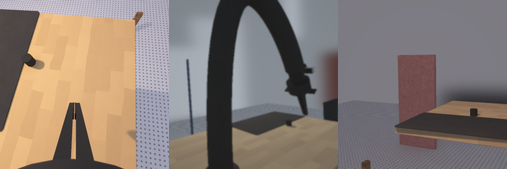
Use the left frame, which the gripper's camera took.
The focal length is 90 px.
Prompt: Is the point at [77, 34] or the cap located at [28, 60] the nearer one?
[A] the cap located at [28, 60] [B] the point at [77, 34]
Response: [A]

Prompt: Checking: how far is the point at [138, 36] from my camera right now?
[A] 99.8 cm [B] 143.9 cm
Response: [B]

Prompt: Which of the point at [34, 43] and the point at [139, 42] is at the front, depth-wise?
[A] the point at [139, 42] [B] the point at [34, 43]
Response: [B]

